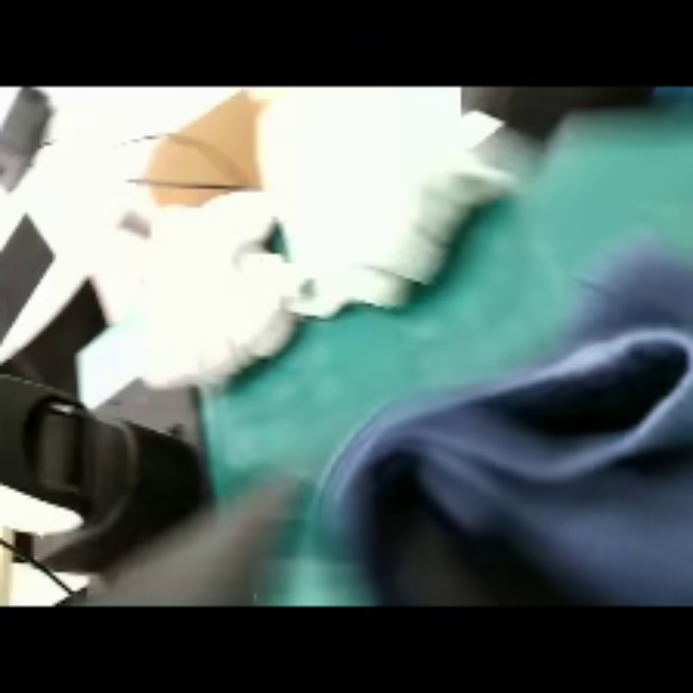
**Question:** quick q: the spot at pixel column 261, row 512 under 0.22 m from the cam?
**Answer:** yes

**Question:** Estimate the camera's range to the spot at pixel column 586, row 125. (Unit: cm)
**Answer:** 46.9 cm

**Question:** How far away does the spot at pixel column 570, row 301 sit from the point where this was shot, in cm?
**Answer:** 43.4 cm

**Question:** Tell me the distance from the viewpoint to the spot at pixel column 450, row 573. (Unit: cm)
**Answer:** 11.4 cm

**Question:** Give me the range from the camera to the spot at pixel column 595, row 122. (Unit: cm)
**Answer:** 46.5 cm

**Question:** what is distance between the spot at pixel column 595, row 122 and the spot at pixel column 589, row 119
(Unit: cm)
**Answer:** 0.6 cm

